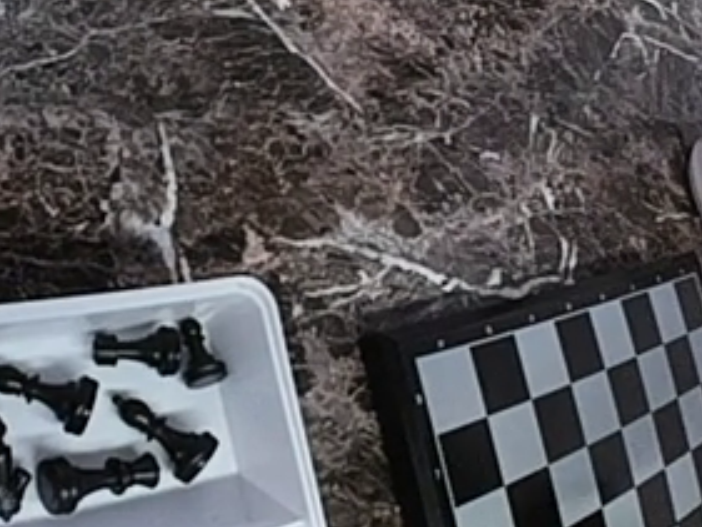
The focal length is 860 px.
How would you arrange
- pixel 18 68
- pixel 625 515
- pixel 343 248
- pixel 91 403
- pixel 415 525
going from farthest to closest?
pixel 625 515, pixel 343 248, pixel 415 525, pixel 18 68, pixel 91 403

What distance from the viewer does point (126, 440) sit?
0.906ft

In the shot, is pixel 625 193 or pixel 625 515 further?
pixel 625 193

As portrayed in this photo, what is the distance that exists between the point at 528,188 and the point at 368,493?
0.198 m

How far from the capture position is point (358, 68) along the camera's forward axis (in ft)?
1.325

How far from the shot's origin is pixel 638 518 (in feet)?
1.362

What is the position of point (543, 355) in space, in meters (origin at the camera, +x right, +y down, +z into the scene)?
(0.091, 0.045, 0.401)

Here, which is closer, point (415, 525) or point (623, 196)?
point (415, 525)

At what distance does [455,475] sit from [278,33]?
0.208m

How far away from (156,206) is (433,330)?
12.7cm

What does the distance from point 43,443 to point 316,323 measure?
0.409 feet

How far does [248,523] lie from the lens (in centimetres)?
28.9

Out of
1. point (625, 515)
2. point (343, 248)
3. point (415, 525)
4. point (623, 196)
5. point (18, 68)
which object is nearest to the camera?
point (18, 68)

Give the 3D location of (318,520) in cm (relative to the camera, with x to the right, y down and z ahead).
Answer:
(-0.9, 8.4, 27.3)

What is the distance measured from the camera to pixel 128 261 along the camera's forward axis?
0.988ft

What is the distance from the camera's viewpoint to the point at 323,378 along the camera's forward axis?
341 millimetres

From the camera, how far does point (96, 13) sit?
1.051 feet

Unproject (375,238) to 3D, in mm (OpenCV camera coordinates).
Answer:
(11, -11, 379)

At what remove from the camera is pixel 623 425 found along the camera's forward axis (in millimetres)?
426

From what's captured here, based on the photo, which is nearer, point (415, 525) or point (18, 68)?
point (18, 68)

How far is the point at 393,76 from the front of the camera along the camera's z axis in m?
0.418

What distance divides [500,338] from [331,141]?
0.385 feet

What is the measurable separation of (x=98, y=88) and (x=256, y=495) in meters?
0.163
